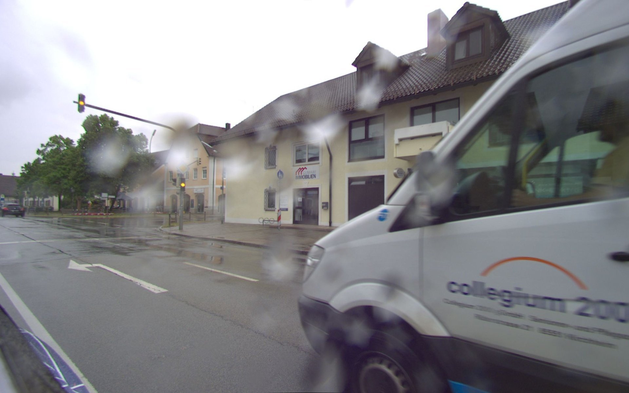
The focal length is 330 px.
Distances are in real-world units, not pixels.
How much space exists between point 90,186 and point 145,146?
930 centimetres

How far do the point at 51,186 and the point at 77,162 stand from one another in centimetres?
1485

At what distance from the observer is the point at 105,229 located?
65.0 ft

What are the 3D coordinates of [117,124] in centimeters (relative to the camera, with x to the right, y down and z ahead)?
(-2693, -963, 4589)

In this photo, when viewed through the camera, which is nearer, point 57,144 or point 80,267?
point 80,267

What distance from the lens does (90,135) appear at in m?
42.1

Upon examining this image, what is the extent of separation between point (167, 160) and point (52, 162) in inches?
808

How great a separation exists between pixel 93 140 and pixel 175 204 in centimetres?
1677

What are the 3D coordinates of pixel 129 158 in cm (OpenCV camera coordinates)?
(-2409, -482, 4370)

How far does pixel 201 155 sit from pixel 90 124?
14.3 m

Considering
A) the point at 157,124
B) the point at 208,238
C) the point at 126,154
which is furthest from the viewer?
the point at 126,154

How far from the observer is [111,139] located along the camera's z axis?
143 feet

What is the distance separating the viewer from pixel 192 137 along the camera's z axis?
48.3 meters

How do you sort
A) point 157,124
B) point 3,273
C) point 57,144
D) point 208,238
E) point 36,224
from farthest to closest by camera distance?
point 57,144 > point 36,224 > point 157,124 > point 208,238 > point 3,273

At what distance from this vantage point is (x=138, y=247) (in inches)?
443

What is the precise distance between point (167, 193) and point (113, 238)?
4057 centimetres

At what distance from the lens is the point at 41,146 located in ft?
212

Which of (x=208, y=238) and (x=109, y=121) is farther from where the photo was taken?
(x=109, y=121)

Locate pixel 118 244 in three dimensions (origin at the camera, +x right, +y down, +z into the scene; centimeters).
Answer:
(-702, 174, 1198)

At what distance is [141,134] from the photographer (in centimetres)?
4752

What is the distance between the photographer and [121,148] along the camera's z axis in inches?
1710

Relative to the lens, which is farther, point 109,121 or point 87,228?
point 109,121

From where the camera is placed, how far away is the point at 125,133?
47086mm
